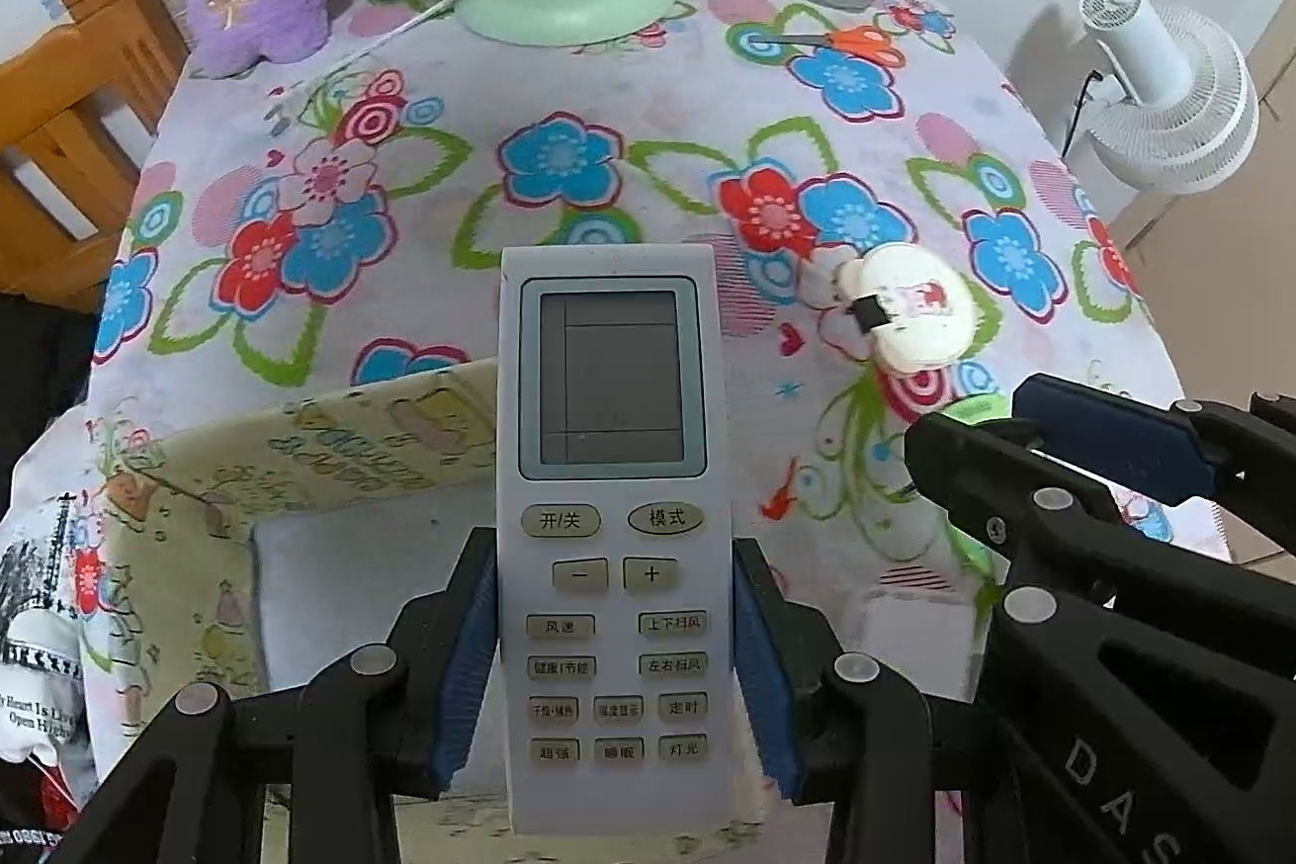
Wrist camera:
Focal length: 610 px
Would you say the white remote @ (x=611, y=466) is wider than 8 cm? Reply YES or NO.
NO
